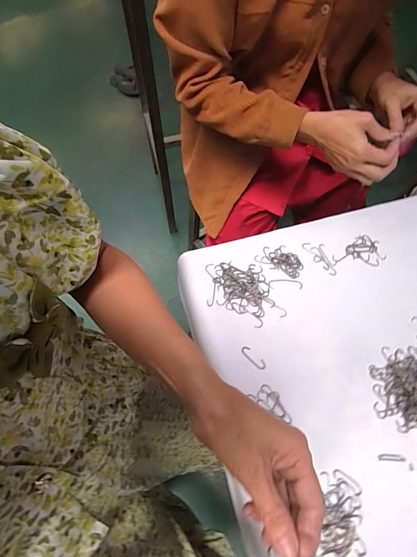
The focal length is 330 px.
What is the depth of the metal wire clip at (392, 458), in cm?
38.4
